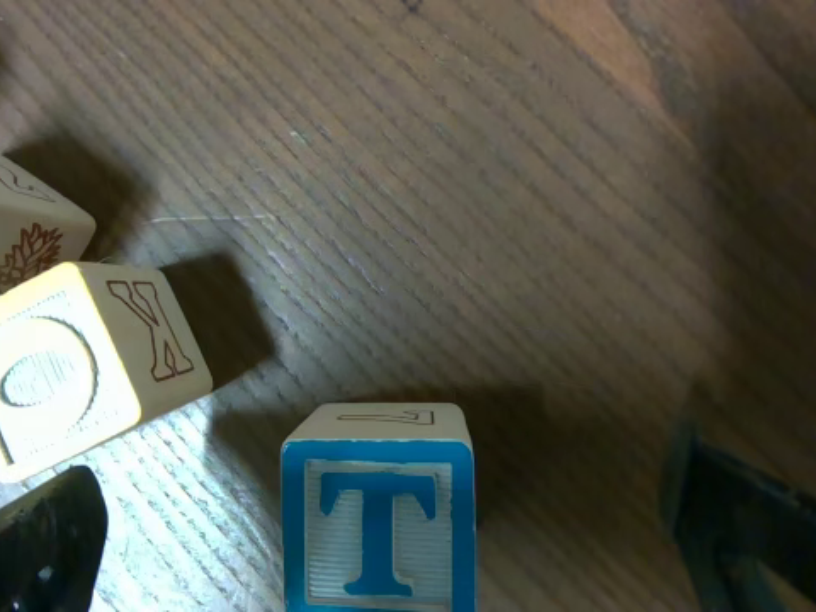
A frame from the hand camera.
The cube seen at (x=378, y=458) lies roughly 1.5 centimeters from the fingertips.
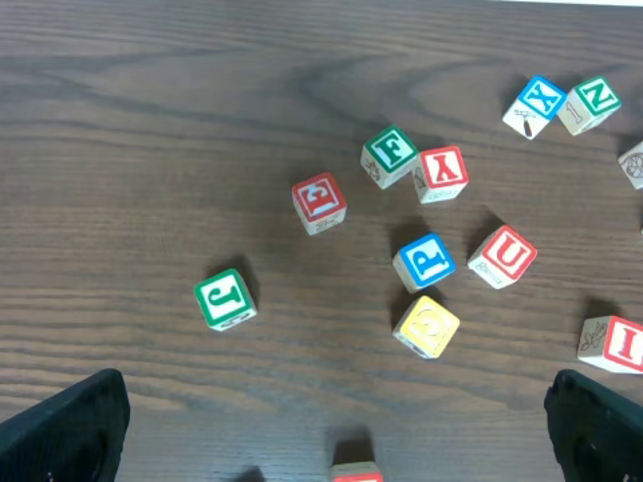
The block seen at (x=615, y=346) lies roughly 26.8 centimeters from the fingertips.
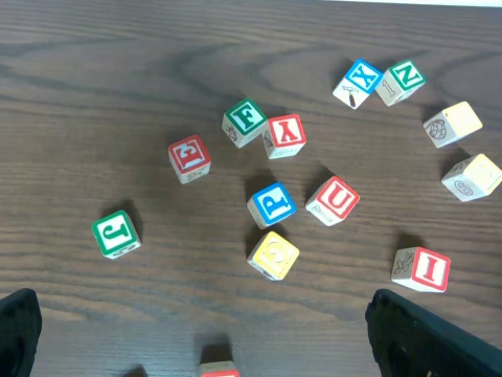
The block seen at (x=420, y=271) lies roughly 26.8 centimeters from the fingertips.
